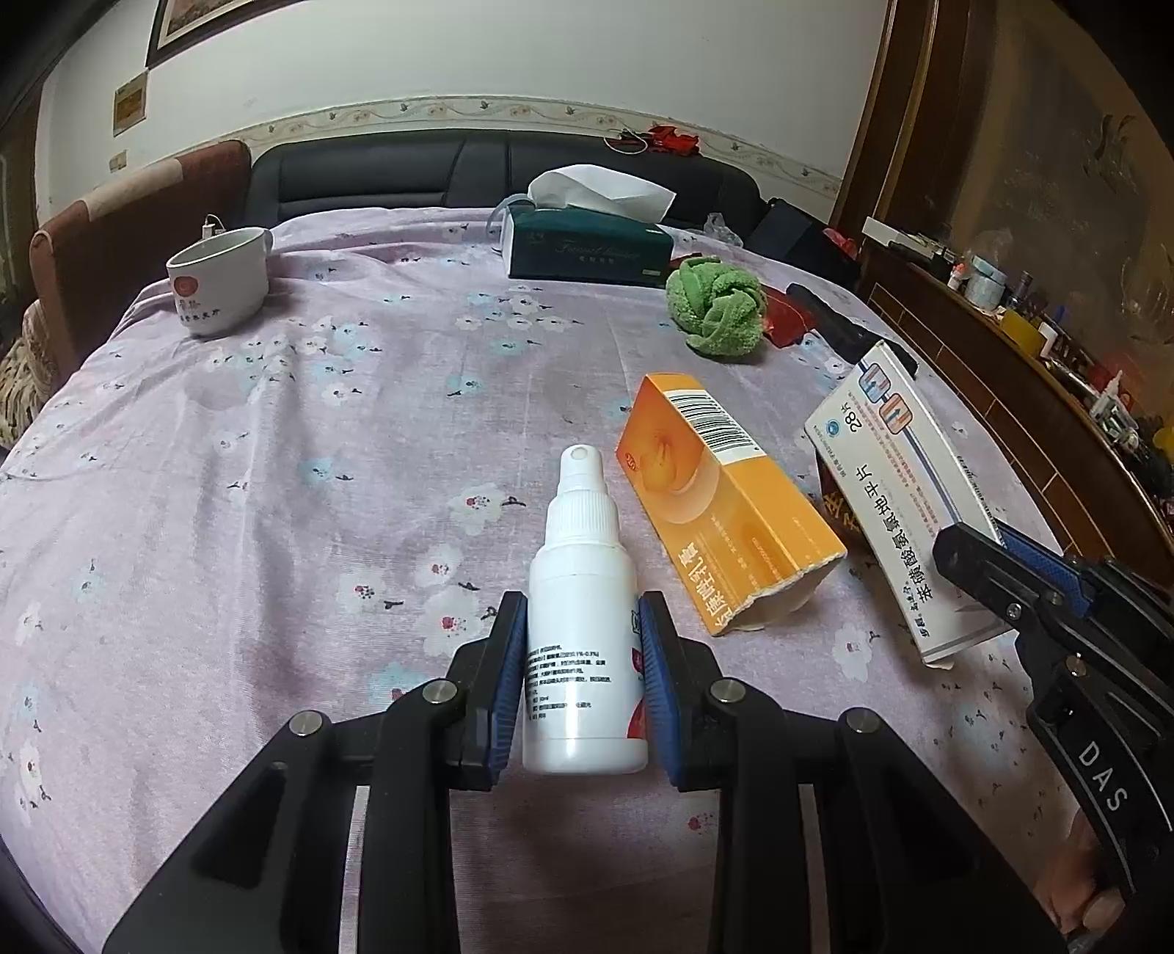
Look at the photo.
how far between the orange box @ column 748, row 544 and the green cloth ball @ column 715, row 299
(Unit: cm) I get 21.4 centimetres.
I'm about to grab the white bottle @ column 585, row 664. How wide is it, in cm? My estimate is 2.7 centimetres.
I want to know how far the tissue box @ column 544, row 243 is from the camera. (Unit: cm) Around 33.6 centimetres.
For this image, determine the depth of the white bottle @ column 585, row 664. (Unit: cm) It's roughly 9.7 centimetres from the lens.
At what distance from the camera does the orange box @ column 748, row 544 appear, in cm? I'd estimate 14.1 centimetres.
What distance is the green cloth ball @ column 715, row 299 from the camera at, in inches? Maybe 11.3 inches.
